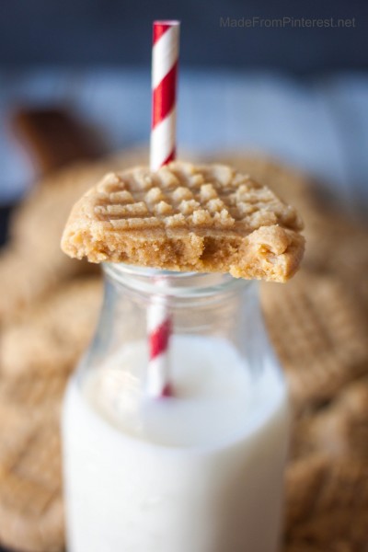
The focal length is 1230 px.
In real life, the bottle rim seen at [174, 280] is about 4.0 cm long.
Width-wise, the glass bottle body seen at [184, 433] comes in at 6.6 cm.
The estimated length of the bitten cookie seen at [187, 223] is 5.7 cm.
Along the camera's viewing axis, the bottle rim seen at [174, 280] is 33.4 cm out.
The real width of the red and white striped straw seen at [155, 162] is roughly 0.6 cm.
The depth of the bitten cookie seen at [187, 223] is 30.7 cm.
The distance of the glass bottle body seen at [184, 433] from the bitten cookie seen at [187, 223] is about 7.5 cm.
